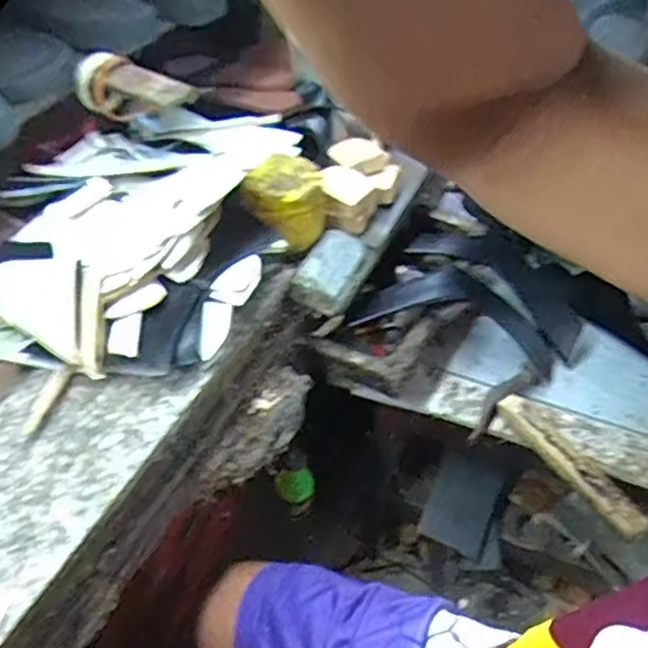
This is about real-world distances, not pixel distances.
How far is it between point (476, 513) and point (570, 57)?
2.960 feet

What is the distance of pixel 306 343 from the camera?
785mm

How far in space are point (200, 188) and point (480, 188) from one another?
403mm

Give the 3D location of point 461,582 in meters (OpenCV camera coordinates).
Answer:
(0.240, 0.452, 1.159)

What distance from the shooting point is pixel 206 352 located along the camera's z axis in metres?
0.640

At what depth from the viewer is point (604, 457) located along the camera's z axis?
0.780 meters

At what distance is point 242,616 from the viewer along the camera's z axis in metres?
0.701

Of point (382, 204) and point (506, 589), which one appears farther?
point (506, 589)

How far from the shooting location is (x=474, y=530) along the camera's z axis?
106.0 cm

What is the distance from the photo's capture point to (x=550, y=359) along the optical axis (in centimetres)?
85.2

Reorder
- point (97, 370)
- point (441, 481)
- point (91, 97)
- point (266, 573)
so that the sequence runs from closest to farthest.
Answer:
1. point (97, 370)
2. point (91, 97)
3. point (266, 573)
4. point (441, 481)

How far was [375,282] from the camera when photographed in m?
0.864

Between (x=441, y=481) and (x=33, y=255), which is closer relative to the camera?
(x=33, y=255)

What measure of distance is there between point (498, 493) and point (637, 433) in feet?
0.983

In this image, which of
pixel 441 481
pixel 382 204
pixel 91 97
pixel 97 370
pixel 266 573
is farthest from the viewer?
pixel 441 481

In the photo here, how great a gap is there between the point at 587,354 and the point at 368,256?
328 millimetres

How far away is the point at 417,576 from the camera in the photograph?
1.170 meters

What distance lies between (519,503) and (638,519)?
1.177 feet

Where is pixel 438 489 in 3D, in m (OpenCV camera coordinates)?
(0.183, 0.265, 1.059)

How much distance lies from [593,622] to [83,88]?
0.626 metres

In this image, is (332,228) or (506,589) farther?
(506,589)

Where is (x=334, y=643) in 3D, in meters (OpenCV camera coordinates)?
(0.011, 0.305, 0.636)

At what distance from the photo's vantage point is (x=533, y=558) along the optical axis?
1.014 metres
